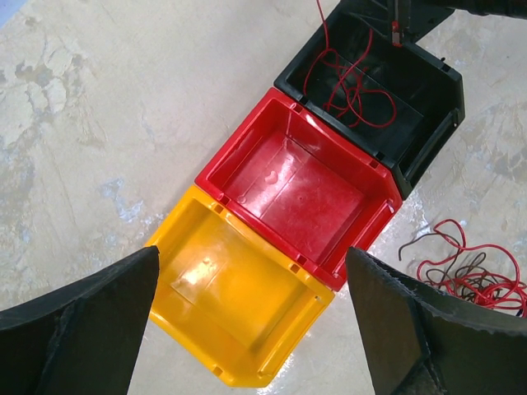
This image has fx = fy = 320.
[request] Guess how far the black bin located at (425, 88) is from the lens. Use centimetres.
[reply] 34.5 centimetres
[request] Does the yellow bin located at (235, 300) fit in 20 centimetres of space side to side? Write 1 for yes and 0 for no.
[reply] 1
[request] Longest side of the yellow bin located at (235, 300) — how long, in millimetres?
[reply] 177 millimetres
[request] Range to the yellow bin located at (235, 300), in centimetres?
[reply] 36.0 centimetres
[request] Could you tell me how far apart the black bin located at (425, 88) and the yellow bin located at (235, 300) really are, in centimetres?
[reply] 31.3 centimetres
